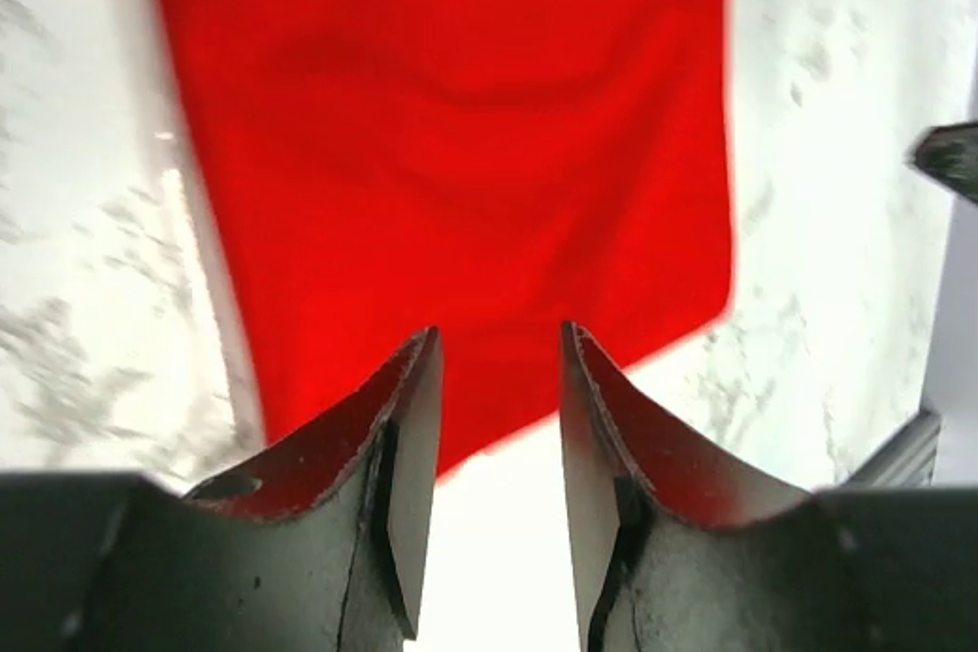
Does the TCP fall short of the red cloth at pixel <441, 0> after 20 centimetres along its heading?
No
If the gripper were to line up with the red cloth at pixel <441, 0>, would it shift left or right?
left
